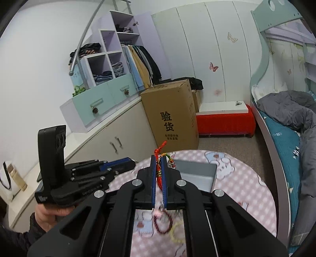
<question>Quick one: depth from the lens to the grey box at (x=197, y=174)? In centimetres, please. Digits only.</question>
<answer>34</answer>
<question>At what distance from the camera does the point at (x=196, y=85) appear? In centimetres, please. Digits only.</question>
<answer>133</answer>
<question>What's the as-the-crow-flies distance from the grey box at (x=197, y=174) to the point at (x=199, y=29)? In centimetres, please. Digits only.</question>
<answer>164</answer>
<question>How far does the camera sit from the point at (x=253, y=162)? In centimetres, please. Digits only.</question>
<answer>95</answer>
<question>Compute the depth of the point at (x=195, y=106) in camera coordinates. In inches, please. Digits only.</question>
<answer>55</answer>
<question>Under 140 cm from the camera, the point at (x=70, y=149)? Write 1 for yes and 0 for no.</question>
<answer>1</answer>
